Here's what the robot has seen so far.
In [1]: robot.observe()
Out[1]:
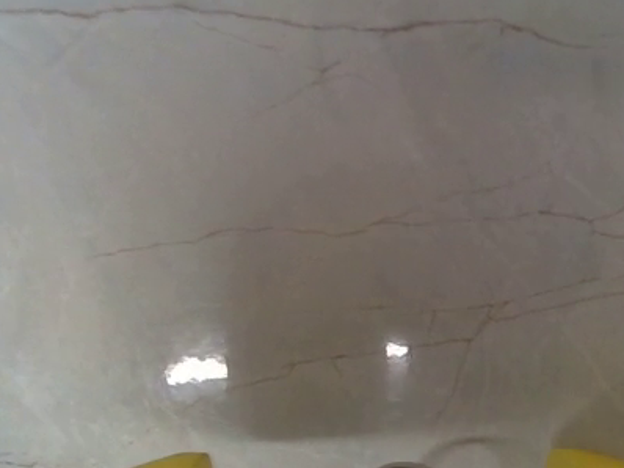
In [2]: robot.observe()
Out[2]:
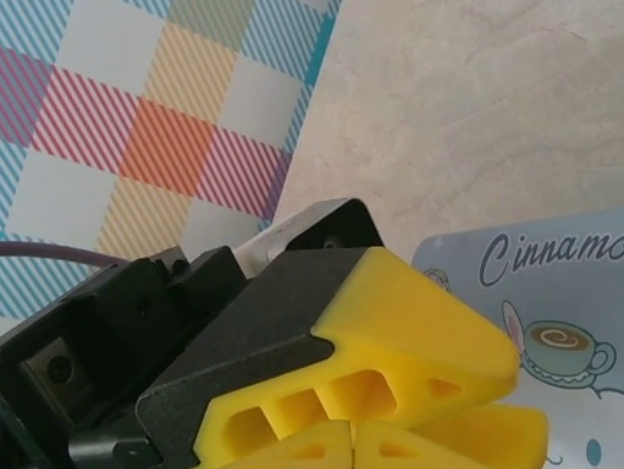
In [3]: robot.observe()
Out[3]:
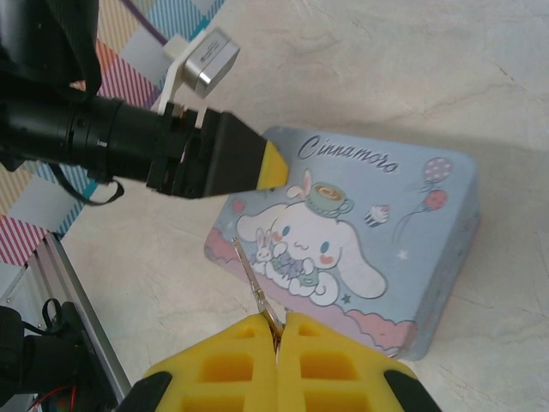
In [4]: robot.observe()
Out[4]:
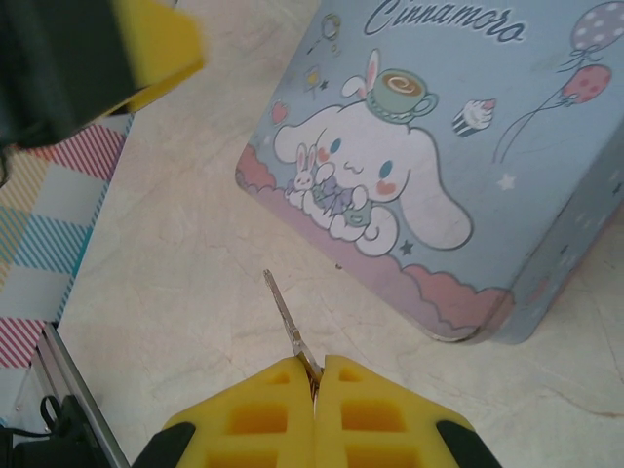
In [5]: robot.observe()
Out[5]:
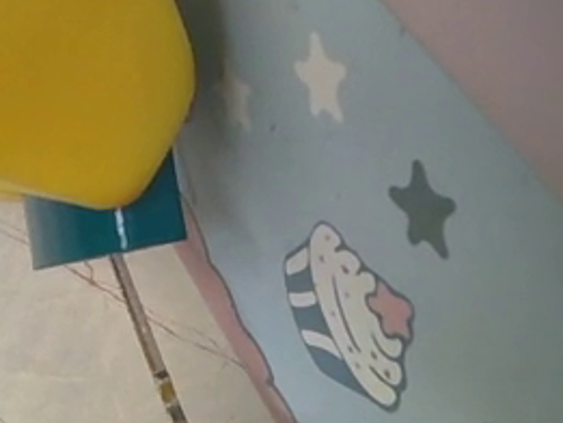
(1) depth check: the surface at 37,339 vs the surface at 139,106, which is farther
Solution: The surface at 37,339.
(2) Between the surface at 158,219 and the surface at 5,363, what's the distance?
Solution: 7.4 cm.
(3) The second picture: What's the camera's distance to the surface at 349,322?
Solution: 10.1 cm.
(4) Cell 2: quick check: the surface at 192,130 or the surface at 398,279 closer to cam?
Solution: The surface at 398,279.
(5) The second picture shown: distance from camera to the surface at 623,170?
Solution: 27.7 cm.
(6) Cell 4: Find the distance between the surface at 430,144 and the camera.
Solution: 15.2 cm.
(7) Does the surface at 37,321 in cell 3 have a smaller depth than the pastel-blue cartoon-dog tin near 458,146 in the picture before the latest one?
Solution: No.
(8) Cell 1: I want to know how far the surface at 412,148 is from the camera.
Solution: 8.0 cm.
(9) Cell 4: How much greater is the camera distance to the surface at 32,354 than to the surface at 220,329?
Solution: 32.4 cm.
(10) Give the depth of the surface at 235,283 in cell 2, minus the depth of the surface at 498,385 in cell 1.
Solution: 7.6 cm.
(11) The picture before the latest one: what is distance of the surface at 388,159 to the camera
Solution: 16.4 cm.
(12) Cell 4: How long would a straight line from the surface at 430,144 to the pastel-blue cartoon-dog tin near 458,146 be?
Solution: 1.2 cm.
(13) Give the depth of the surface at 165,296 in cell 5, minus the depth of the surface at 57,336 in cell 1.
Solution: 4.0 cm.
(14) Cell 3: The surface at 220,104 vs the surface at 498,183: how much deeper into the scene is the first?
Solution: 24.7 cm.
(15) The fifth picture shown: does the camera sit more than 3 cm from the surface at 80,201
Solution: Yes.
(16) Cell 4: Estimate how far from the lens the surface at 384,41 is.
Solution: 18.2 cm.
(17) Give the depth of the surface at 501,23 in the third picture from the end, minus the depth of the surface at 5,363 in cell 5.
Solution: 15.6 cm.
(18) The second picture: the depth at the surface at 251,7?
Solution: 66.2 cm.
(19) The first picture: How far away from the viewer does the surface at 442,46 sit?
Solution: 7.4 cm.
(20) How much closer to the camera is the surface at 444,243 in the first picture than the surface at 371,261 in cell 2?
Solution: 3.7 cm.
